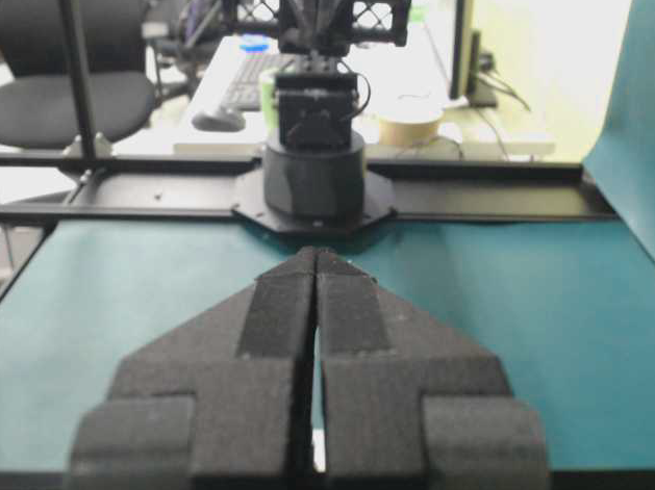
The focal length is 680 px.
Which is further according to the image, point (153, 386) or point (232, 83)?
point (232, 83)

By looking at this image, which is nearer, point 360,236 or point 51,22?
point 360,236

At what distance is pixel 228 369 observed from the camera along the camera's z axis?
8.6 centimetres

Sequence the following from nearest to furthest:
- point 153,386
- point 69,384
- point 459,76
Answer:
point 153,386, point 69,384, point 459,76

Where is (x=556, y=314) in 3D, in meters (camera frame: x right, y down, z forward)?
(0.181, 0.055, 0.534)

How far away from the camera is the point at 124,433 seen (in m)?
0.078

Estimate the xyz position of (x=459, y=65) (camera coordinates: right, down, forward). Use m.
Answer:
(0.216, -0.294, 1.109)

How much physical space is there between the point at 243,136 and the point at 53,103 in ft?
3.922

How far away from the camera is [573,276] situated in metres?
0.586

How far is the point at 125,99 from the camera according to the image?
2021 millimetres

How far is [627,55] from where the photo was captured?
66.3cm

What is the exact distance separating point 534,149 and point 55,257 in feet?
2.382

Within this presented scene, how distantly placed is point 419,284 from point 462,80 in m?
0.654

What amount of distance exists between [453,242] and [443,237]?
0.041 ft

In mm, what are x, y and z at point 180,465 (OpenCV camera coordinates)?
(-17, 26, 78)

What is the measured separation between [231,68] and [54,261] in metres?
0.819

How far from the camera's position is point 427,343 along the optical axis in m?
0.095

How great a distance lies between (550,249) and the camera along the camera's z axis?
0.628m

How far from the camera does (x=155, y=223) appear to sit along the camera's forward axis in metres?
0.670

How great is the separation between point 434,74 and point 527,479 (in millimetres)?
1234

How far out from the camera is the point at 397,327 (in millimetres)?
102

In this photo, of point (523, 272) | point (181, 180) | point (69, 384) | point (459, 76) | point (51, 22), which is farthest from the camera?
point (51, 22)

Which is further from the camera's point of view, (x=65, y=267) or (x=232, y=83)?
(x=232, y=83)
